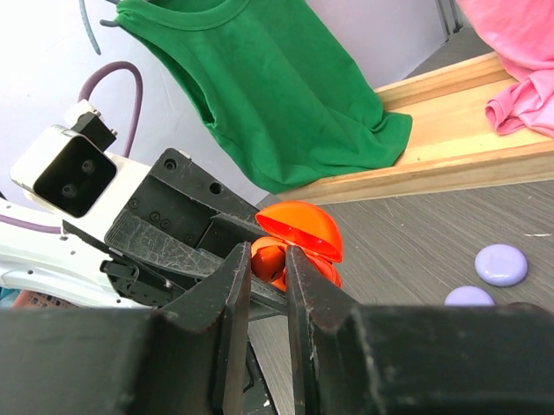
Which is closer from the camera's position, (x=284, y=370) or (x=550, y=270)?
(x=550, y=270)

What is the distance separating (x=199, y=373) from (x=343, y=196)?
546mm

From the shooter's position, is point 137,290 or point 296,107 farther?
point 296,107

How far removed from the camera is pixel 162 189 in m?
0.217

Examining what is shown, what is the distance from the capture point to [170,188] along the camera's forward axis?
8.57 inches

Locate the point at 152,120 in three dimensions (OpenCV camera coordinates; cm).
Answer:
(-23.3, -16.4, 64.6)

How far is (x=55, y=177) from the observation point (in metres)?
0.187

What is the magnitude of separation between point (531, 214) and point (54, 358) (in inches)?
19.53

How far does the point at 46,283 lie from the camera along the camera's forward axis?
1.324ft

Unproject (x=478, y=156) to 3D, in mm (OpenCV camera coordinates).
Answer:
(256, -65, 439)

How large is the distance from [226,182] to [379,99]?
1.145 ft

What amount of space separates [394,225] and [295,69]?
293 mm

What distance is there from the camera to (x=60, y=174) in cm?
18.9

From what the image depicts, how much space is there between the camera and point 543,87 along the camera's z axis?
1.556 ft

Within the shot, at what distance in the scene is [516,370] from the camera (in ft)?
0.099

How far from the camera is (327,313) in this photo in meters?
0.076

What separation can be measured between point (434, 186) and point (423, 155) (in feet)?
0.258

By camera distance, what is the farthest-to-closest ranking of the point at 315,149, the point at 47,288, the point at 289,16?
the point at 315,149
the point at 289,16
the point at 47,288

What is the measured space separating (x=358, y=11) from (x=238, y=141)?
39.8 cm

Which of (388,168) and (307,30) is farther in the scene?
(307,30)

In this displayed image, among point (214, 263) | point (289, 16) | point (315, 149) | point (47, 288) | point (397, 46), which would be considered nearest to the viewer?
point (214, 263)

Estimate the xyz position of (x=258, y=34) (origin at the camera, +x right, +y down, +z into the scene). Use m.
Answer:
(-0.027, -0.256, 0.513)

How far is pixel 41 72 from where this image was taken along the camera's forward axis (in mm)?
546
